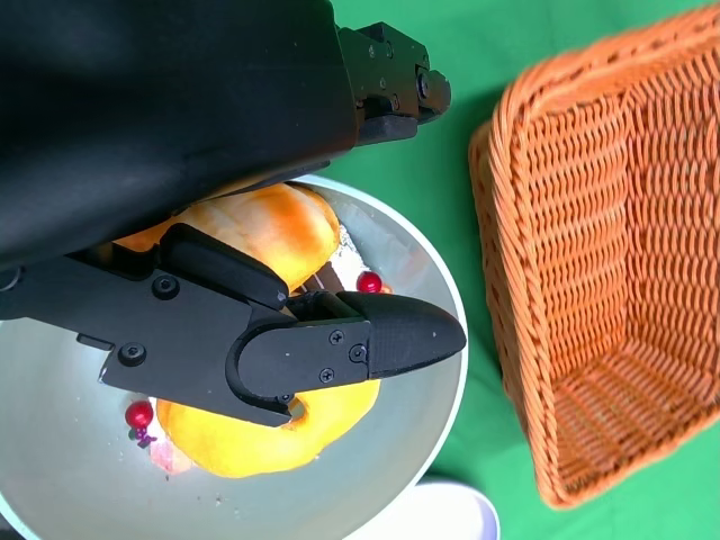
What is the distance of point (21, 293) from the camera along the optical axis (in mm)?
79

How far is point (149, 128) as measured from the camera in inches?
2.56

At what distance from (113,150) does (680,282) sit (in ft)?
1.25

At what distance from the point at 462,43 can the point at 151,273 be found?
24.0cm

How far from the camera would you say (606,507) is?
1.565ft

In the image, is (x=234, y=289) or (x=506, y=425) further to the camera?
(x=506, y=425)

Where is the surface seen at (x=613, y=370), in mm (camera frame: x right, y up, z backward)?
(207, -84, -367)

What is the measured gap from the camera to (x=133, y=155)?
64 mm

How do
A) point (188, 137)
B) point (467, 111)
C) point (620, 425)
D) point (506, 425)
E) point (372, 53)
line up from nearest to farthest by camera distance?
1. point (188, 137)
2. point (372, 53)
3. point (467, 111)
4. point (620, 425)
5. point (506, 425)

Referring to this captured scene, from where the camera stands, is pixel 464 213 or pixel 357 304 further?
pixel 464 213

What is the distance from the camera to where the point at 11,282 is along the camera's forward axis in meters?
0.08

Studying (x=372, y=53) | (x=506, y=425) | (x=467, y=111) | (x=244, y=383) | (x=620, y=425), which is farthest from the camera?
(x=506, y=425)

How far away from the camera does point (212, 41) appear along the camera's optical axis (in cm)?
7.0

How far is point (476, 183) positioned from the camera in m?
0.28

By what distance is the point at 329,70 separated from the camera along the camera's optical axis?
92 millimetres

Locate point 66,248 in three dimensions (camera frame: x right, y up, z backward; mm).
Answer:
(-45, 3, -66)

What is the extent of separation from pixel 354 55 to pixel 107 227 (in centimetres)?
8.6

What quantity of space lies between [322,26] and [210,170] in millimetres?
41

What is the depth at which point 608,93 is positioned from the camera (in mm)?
285

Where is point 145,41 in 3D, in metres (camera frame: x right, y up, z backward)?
(-0.032, 0.033, -0.063)

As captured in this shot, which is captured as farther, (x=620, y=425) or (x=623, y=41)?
(x=620, y=425)

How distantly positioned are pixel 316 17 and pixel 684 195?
12.33 inches

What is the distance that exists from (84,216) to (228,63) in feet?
0.11
